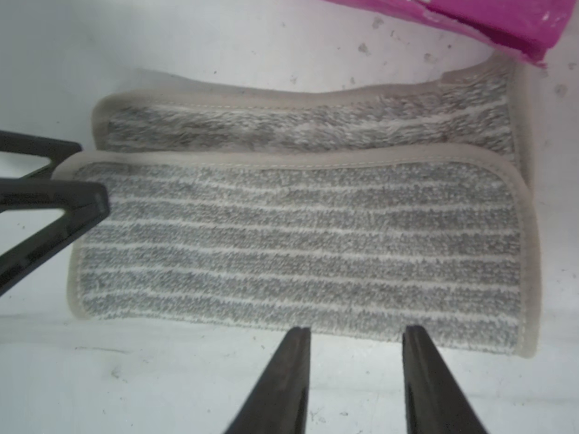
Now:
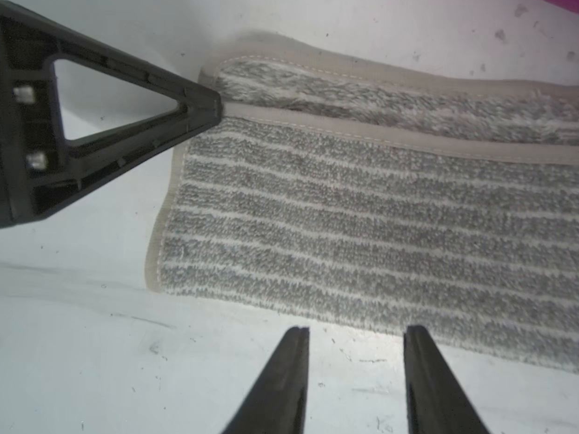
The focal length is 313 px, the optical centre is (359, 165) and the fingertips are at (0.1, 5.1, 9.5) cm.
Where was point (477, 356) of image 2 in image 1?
[358, 342]
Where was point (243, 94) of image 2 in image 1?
[135, 135]
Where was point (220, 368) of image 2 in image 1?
[172, 384]
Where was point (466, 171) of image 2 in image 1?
[328, 180]
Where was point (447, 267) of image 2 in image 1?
[326, 266]
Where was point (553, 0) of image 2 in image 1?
[388, 14]
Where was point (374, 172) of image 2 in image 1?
[252, 190]
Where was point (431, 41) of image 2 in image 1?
[304, 63]
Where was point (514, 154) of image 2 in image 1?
[367, 159]
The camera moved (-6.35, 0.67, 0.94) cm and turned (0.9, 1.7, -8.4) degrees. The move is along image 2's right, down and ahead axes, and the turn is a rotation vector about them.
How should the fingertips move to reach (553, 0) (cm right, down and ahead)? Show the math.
Same point in image 1: (388, 14)
Lens distortion: small
Corrected for the turn = (388, 14) rotated by (-0.9, -1.7, 8.4) degrees = (400, 26)
Shift in x = 400 - 553 = -153 px
Pixels from centre = 400 - 359 = 41 px
Depth = (focal length * move right - pixels from centre * move ahead) / shift = (313 * (-6.35) - 41 * 0.94) / (-153) = (-1987.55 - 38.54) / (-153) = -2026.09 / (-153) = 13.2 cm
Right of the camera ~ 8.1 cm
Down from the camera ~ -6.6 cm
Offset = (right, down, depth) - fingertips = (8.1, -6.6, 13.2) - (0.1, 5.1, 9.5) = (8.0, -11.7, 3.7) cm
Between the fingers? no
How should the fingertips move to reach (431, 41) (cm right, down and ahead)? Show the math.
Same point in image 1: (304, 63)
Lens distortion: small
Corrected for the turn = (304, 63) rotated by (-0.9, -1.7, 8.4) degrees = (310, 60)
Shift in x = 310 - 431 = -121 px
Pixels from centre = 310 - 359 = -49 px
Depth = (focal length * move right - pixels from centre * move ahead) / shift = (313 * (-6.35) - (-49) * 0.94) / (-121) = (-1987.55 - (-46.06)) / (-121) = -1941.49 / (-121) = 16.0 cm
Right of the camera ~ 3.7 cm
Down from the camera ~ -5.9 cm
Offset = (right, down, depth) - fingertips = (3.7, -5.9, 16.0) - (0.1, 5.1, 9.5) = (3.6, -11.0, 6.5) cm
Between the fingers? no
